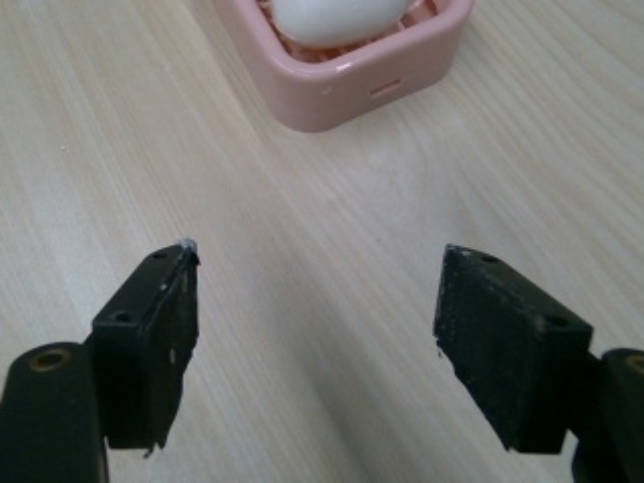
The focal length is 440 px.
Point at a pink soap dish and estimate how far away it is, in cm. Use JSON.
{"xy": [320, 85], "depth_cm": 15.9}
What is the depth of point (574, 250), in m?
0.166
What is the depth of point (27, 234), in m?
0.180
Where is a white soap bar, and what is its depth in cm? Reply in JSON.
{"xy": [325, 25], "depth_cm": 15.6}
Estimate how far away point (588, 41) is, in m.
0.191
